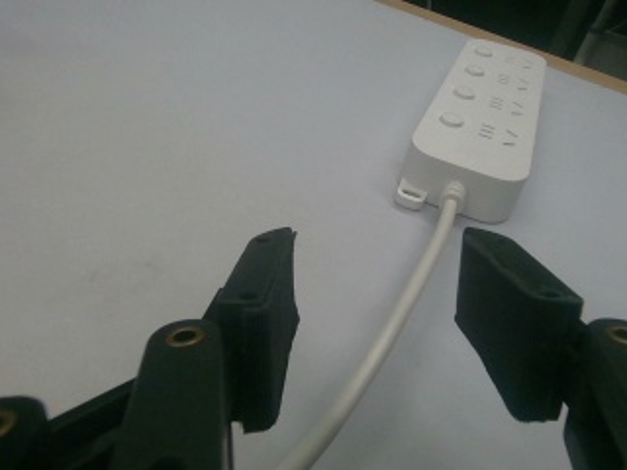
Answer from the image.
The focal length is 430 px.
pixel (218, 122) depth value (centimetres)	28.4
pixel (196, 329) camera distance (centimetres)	7.0
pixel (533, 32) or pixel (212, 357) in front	pixel (212, 357)
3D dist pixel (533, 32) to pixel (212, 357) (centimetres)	166.8
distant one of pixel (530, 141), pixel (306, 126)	pixel (306, 126)
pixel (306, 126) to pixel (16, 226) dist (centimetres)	17.4
